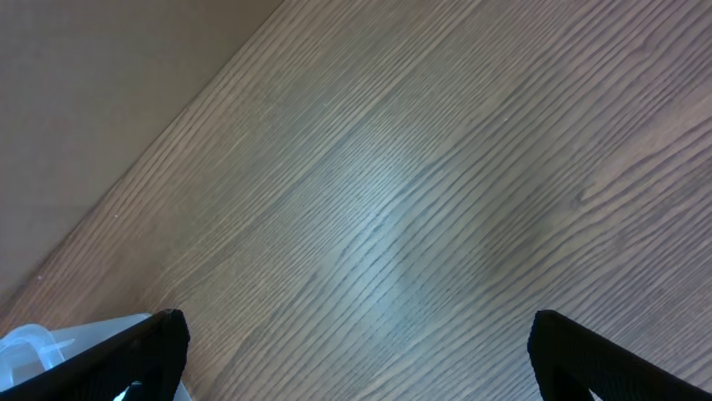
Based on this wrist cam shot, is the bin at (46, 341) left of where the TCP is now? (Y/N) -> Y
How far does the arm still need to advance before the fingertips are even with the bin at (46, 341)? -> About 6.0 inches
